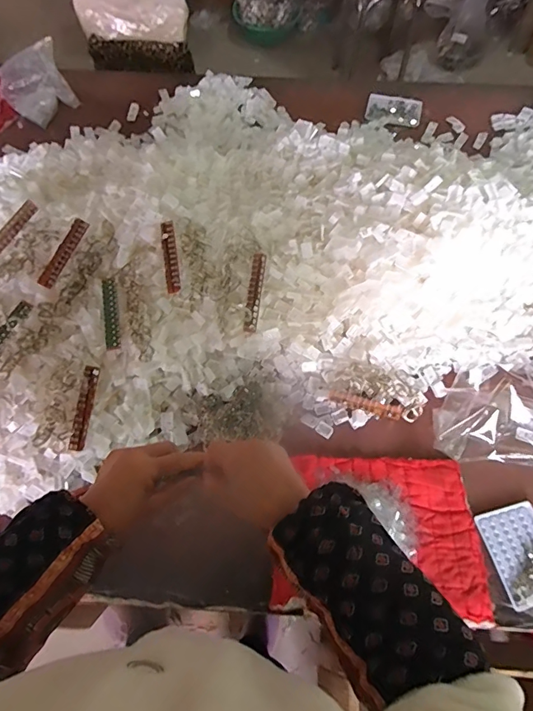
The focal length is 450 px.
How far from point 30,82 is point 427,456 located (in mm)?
1235

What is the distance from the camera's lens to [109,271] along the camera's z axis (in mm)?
731

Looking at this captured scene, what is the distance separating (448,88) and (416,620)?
125.9 centimetres

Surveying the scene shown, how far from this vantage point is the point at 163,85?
1115mm

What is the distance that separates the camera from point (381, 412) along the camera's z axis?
73.6 cm

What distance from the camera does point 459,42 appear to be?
228.1cm

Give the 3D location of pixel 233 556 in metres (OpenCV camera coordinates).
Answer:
(-0.049, 0.295, 0.656)

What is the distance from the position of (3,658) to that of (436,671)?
351 mm

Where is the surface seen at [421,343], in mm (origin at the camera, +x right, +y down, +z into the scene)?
(260, -20, 750)

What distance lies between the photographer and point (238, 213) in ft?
2.63

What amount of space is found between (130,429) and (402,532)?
0.44 metres

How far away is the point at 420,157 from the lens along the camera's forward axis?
31.27 inches

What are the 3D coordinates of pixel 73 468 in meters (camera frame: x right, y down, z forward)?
(-0.289, 0.169, 0.667)

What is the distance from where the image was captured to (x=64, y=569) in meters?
0.40

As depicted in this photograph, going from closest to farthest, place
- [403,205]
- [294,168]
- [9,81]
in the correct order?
[403,205]
[294,168]
[9,81]

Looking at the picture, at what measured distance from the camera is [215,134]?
1008mm

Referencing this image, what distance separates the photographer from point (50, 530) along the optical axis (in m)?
0.41

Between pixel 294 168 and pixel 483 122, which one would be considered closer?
pixel 294 168

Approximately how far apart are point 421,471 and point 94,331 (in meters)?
0.55

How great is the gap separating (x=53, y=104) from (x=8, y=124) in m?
0.12

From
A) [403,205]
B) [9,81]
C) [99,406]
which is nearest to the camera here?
[99,406]

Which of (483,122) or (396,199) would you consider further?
(483,122)

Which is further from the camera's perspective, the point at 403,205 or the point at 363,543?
the point at 403,205
